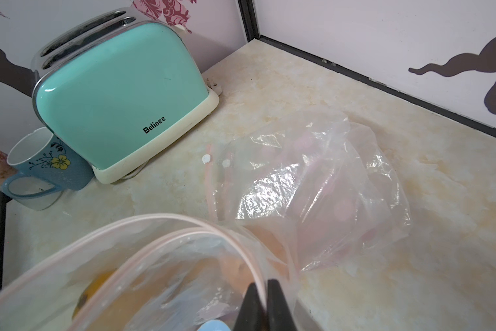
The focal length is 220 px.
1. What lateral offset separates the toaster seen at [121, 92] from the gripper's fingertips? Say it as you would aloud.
Left: twenty-three centimetres
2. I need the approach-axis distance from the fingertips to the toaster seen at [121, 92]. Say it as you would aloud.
Thirty centimetres
